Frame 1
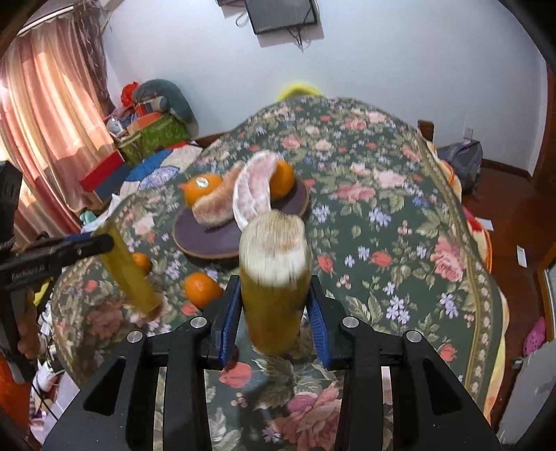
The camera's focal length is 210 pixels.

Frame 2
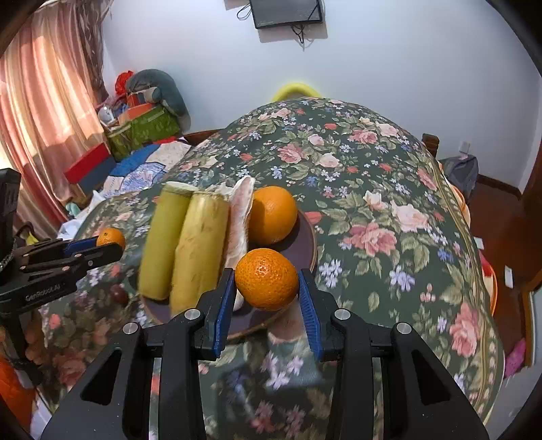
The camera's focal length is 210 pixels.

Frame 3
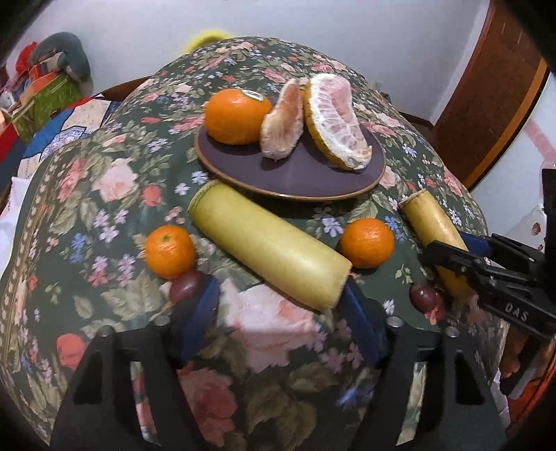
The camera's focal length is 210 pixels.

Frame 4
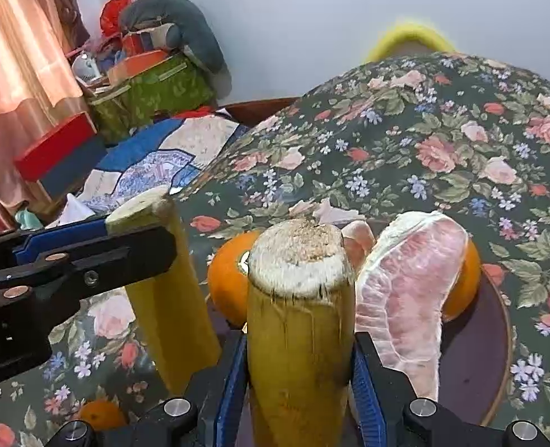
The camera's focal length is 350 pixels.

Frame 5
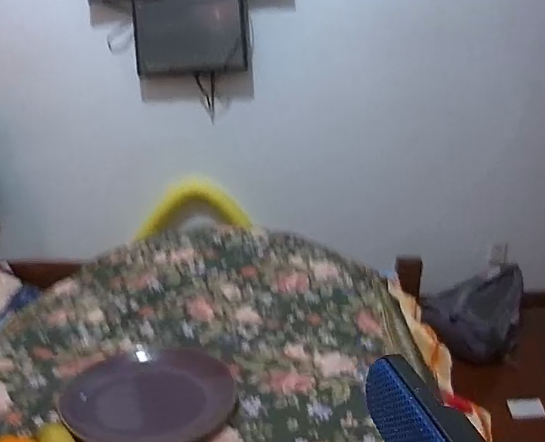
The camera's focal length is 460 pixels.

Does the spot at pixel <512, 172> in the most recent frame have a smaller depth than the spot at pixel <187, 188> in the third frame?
No
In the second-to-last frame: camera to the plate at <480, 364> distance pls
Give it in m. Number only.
0.146
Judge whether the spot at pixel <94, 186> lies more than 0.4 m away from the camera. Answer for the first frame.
Yes
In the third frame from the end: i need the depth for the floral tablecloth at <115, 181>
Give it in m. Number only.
0.148
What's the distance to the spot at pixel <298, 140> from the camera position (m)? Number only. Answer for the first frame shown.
0.444
